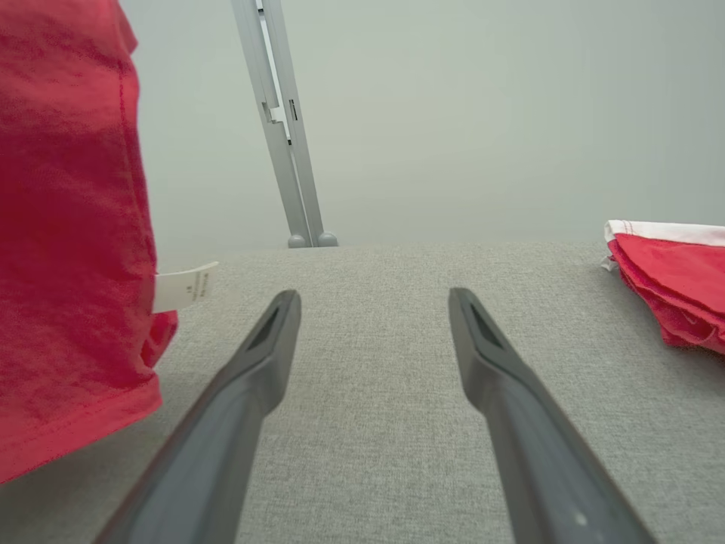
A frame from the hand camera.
**Let me know how far beyond the spot at pixel (627, 323) the spot at pixel (666, 45) sits along the viewing direction. (Unit: cm)**
29.5 centimetres.

**which is deeper the spot at pixel (476, 325) or the spot at pixel (552, 124)**
The spot at pixel (552, 124).

**Next: the spot at pixel (312, 415) or the spot at pixel (516, 152), which is closer to the camera?**
The spot at pixel (312, 415).

**From this vantage point, how far off is the spot at pixel (236, 176) in cm?**
75.2 centimetres.

